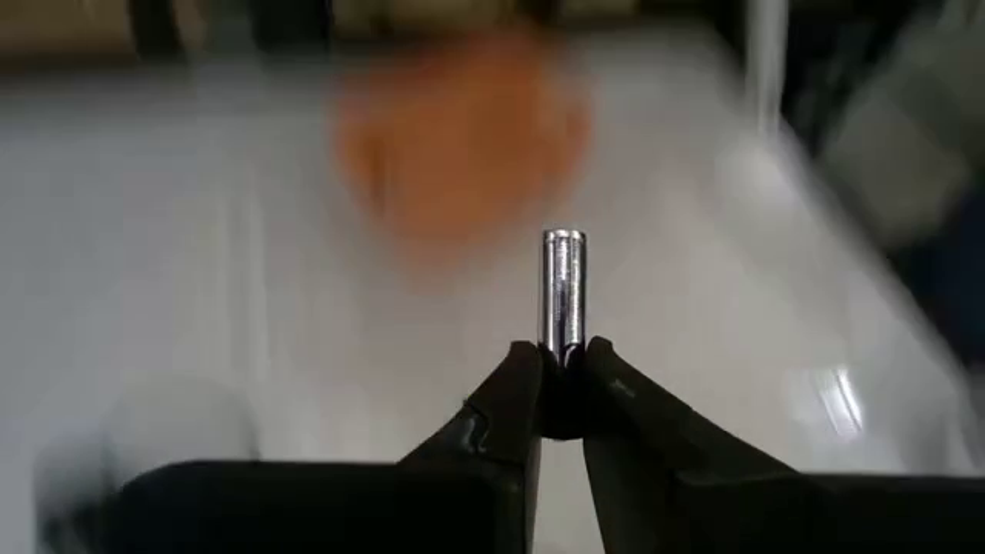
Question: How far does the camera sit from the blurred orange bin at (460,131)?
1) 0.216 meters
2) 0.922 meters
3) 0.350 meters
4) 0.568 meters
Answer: 3)

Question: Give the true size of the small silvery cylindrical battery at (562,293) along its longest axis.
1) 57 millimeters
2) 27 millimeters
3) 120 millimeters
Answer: 2)

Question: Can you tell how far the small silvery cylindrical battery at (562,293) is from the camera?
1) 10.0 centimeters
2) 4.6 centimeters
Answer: 1)

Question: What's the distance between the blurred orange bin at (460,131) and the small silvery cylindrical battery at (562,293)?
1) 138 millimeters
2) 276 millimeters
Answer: 2)

